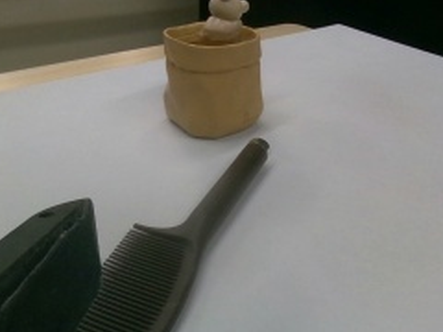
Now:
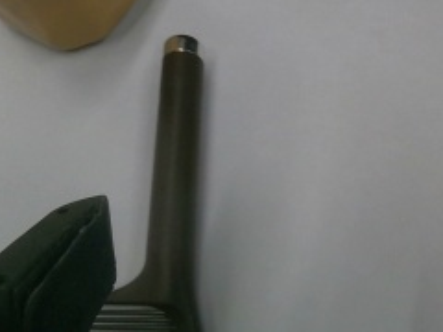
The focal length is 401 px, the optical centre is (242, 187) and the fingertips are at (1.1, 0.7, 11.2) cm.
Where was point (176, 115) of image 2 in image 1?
[239, 166]
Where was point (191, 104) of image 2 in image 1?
[250, 166]
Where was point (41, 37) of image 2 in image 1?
[184, 124]
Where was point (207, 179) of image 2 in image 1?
[242, 210]
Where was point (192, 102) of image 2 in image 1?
[251, 166]
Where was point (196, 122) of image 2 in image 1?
[249, 176]
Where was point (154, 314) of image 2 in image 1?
[176, 244]
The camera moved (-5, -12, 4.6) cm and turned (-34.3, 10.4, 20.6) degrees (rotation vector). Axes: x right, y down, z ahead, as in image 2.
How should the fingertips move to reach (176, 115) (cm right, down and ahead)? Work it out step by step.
Same point in image 1: (239, 166)
Lens distortion: small
Corrected for the turn = (239, 166) rotated by (34.3, -10.4, -20.6) degrees = (93, -97)
Parallax in y = -97 - 115 = -212 px
Pixels from centre = -97 - 187 = -284 px
Depth = (focal length * move down - pixels from centre * move ahead) / parallax = (401 * (-12) - (-284) * 4.6) / (-212) = (-4812 - (-1306.4)) / (-212) = -3505.6 / (-212) = 16.5 cm
Right of the camera = (x - centre x) * depth / focal length = (176 - 242) * 16.5 / 401 = -2.7 cm
Down from the camera = (y - centre y) * depth / focal length = (115 - 187) * 16.5 / 401 = -3.0 cm
Offset = (right, down, depth) - fingertips = (-2.7, -3.0, 16.5) - (1.1, 0.7, 11.2) = (-3.8, -3.7, 5.3) cm
Between the fingers? no
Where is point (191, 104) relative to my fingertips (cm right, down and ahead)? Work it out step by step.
Same point in image 1: (250, 166)
Lens distortion: small
Corrected for the turn = (250, 166) rotated by (34.3, -10.4, -20.6) degrees = (106, -102)
Parallax in y = -102 - 104 = -206 px
Pixels from centre = -102 - 187 = -289 px
Depth = (focal length * move down - pixels from centre * move ahead) / parallax = (401 * (-12) - (-289) * 4.6) / (-206) = (-4812 - (-1329.4)) / (-206) = -3482.6 / (-206) = 16.9 cm
Right of the camera = (x - centre x) * depth / focal length = (191 - 242) * 16.9 / 401 = -2.1 cm
Down from the camera = (y - centre y) * depth / focal length = (104 - 187) * 16.9 / 401 = -3.5 cm
Offset = (right, down, depth) - fingertips = (-2.1, -3.5, 16.9) - (1.1, 0.7, 11.2) = (-3.2, -4.2, 5.7) cm
Between the fingers? no
